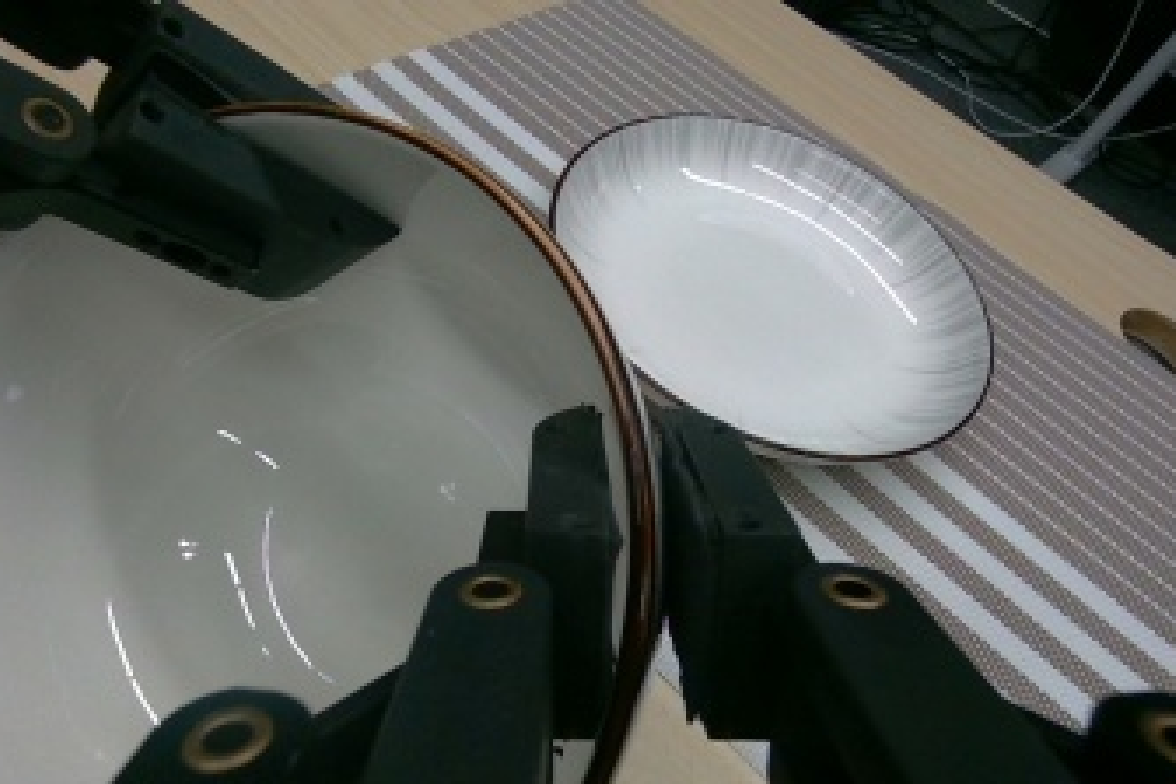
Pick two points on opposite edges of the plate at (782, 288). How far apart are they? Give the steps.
Actual size ≈ 17.9 cm
Opposite edges: (560, 183), (982, 394)
Apparent size = √((982 − 560)² + (394 − 183)²) = 472 px
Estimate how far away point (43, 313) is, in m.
0.13
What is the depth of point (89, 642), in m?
0.13
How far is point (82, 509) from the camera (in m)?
0.14
